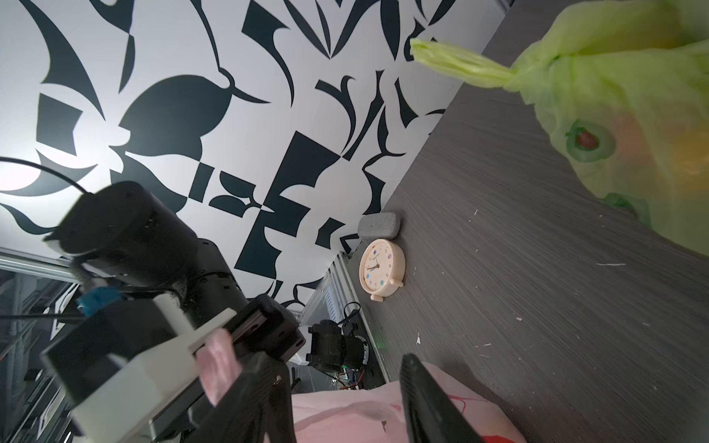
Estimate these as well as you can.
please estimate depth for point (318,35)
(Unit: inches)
21 inches, roughly.
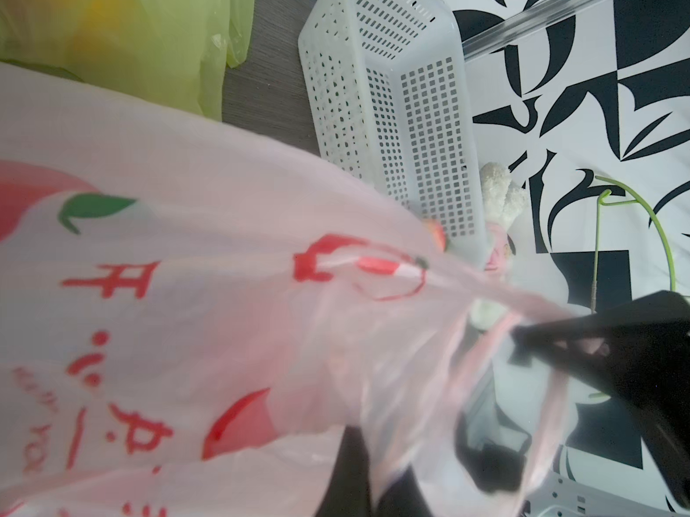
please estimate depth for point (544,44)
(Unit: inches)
23 inches, roughly.
